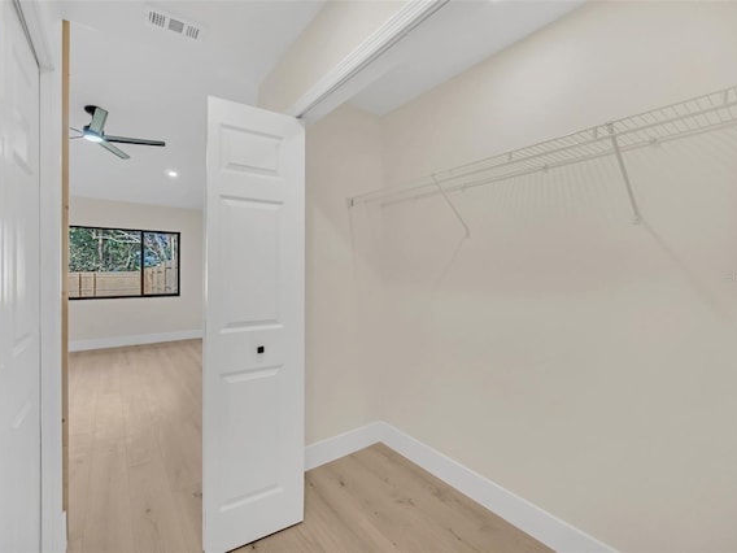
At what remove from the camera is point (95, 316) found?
18.1 feet

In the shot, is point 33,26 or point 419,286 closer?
point 33,26

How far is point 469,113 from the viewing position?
83.2 inches

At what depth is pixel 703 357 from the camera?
4.31ft

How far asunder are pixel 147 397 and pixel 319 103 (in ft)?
11.3

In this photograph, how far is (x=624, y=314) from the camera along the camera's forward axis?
1.50 meters

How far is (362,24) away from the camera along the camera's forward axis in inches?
53.4

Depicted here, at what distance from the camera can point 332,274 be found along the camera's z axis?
7.93 feet

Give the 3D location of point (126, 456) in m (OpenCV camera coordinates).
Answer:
(-1.72, 1.27, 2.36)

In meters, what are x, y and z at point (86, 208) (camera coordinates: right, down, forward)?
(-4.57, -1.10, 5.37)

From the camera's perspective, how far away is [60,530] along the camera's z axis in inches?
57.1

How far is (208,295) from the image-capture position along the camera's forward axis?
5.10ft

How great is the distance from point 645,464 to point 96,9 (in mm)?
3115

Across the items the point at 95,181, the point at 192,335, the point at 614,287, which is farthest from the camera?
the point at 192,335

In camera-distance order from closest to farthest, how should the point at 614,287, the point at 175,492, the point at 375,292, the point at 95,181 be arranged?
the point at 614,287 < the point at 175,492 < the point at 375,292 < the point at 95,181

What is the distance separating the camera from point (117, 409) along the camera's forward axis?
3.15 meters

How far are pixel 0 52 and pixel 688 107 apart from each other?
2.16 metres

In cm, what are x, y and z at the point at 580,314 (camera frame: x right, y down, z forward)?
(99, 18, 164)

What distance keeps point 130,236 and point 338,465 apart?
568cm

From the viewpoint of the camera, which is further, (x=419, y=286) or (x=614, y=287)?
(x=419, y=286)

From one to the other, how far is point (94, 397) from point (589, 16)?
491 cm

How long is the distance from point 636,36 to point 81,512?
353 cm

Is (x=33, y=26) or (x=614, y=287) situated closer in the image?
(x=33, y=26)
